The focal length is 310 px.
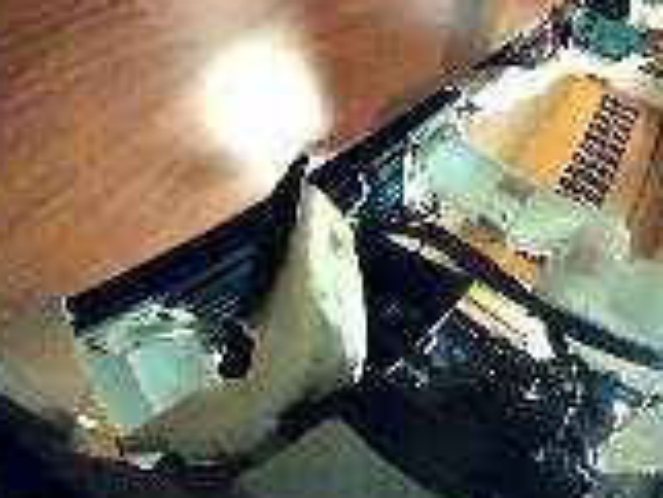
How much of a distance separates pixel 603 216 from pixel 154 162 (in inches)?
18.01

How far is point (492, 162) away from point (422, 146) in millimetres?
102

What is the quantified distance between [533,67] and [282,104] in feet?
2.546

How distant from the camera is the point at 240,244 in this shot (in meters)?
0.351

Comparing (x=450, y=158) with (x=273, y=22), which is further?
(x=450, y=158)

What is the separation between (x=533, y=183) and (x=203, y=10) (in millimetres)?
423

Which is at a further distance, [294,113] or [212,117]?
[294,113]

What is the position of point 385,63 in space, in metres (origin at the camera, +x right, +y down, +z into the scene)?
(0.034, -0.121, 0.186)

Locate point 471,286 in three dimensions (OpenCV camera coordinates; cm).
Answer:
(19.4, 6.9, 47.6)

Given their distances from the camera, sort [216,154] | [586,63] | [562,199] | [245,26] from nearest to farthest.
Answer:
1. [245,26]
2. [216,154]
3. [562,199]
4. [586,63]

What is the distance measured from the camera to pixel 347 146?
23.3 centimetres

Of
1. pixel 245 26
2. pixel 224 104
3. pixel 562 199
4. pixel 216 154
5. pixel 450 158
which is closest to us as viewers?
pixel 245 26

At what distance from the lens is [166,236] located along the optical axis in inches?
7.83

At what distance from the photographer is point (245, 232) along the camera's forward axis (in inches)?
14.04

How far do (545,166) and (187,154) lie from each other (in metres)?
5.431

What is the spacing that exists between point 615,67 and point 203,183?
132.8cm

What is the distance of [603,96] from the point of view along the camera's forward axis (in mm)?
3938

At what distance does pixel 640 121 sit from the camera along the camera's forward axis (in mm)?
3673

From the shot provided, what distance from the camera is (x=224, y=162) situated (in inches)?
6.98

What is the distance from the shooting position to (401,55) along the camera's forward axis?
0.618 ft

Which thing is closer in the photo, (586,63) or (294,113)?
(294,113)

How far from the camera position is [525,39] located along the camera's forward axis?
58.5 centimetres

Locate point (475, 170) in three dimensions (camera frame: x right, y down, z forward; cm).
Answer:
(19.2, -9.1, 40.2)
